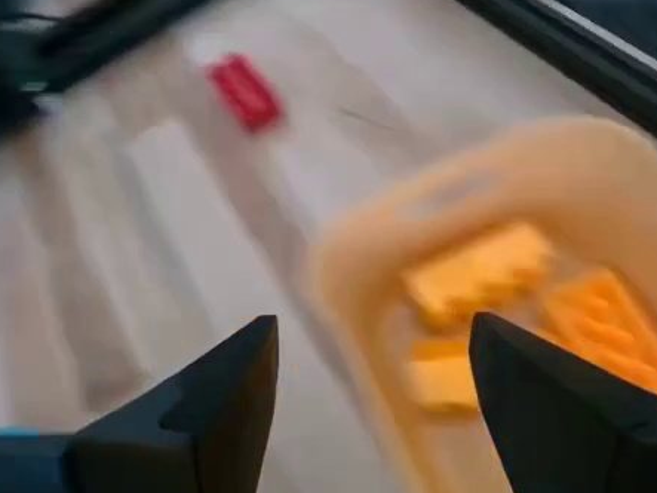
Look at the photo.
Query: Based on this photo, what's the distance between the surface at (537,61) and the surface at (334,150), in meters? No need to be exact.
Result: 0.14 meters
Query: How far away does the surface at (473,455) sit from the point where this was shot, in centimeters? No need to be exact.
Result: 21 centimeters
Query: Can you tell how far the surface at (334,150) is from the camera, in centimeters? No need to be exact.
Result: 32 centimeters
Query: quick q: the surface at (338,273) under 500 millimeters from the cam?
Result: yes
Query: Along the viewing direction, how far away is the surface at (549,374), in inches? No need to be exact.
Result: 3 inches
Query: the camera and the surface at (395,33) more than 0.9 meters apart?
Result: no
